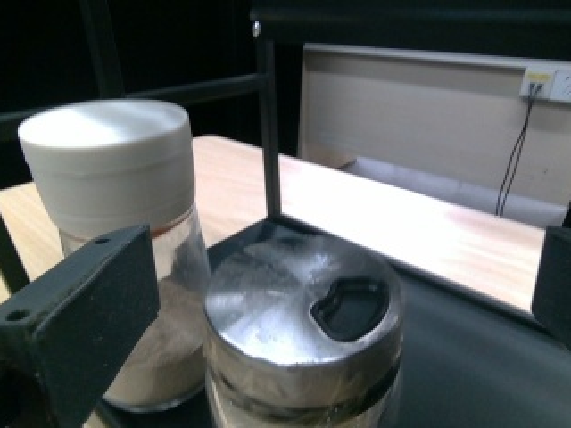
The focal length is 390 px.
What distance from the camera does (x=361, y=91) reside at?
1711mm

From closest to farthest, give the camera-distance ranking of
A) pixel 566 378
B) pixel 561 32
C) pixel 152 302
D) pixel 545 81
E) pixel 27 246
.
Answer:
pixel 152 302 → pixel 561 32 → pixel 566 378 → pixel 27 246 → pixel 545 81

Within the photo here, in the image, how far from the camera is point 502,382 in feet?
0.728

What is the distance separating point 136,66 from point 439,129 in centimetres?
119.9

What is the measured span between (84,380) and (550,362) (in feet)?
0.873

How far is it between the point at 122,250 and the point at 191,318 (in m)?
0.098

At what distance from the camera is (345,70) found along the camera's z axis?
1.724 meters

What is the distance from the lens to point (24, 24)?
1202mm

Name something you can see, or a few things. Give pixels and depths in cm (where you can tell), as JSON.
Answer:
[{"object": "shaker jar", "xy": [302, 330]}, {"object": "white-lidded jar", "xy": [111, 170], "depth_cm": 12.0}]

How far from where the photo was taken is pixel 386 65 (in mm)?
1588

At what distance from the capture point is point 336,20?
0.225 m

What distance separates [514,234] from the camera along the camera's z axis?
0.387 meters

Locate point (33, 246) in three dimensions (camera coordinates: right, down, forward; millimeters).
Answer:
(-230, 30, 368)

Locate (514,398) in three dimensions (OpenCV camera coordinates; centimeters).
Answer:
(13.1, 10.6, 21.3)

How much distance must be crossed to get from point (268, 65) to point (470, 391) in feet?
0.807

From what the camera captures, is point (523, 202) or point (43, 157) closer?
point (43, 157)

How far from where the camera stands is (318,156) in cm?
199.0

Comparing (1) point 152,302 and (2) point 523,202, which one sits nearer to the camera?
(1) point 152,302
